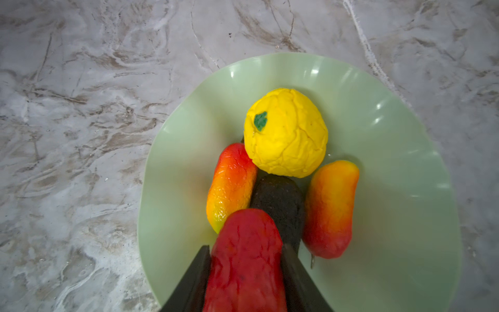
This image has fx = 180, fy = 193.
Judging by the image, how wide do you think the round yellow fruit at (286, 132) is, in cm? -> 6.7 centimetres
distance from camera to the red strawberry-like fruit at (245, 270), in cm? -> 6.9 centimetres
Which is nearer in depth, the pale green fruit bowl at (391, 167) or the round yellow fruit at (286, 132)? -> the round yellow fruit
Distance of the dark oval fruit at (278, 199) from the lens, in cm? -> 13.9 centimetres
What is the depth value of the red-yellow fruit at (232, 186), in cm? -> 14.7 centimetres
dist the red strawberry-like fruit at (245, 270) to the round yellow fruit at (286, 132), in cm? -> 8.1 centimetres
